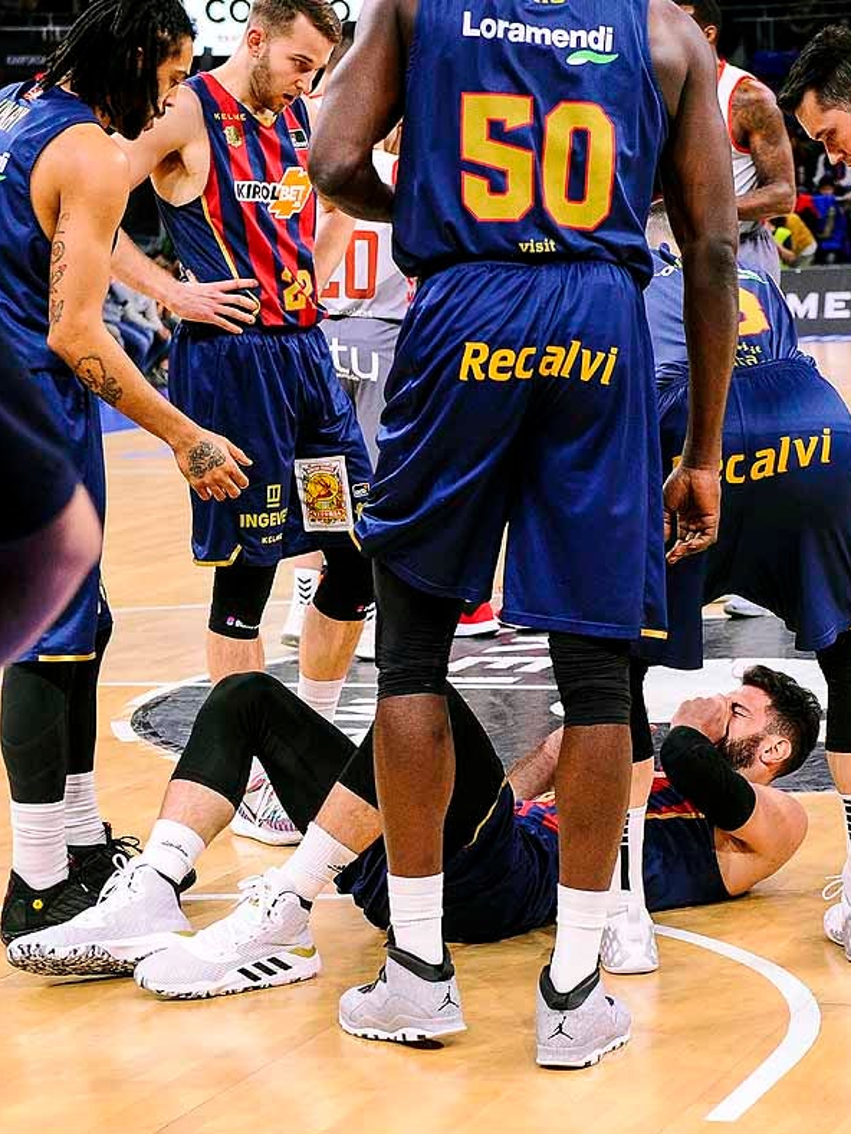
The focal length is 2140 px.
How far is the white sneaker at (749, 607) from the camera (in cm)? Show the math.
Opposite edges: (722, 610), (769, 610)
Actual size across the line of sight ≈ 18.1 cm
Size in pixels = 769 - 722 = 47 px
Depth = focal length × actual size / size in pixels = 2140 × 18.1 / 47 = 824.1 cm
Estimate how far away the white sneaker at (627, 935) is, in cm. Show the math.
Opposite edges: (629, 904), (629, 975)
Actual size across the line of sight ≈ 13.7 cm
Size in pixels = 975 - 904 = 71 px
Depth = focal length × actual size / size in pixels = 2140 × 13.7 / 71 = 412.9 cm
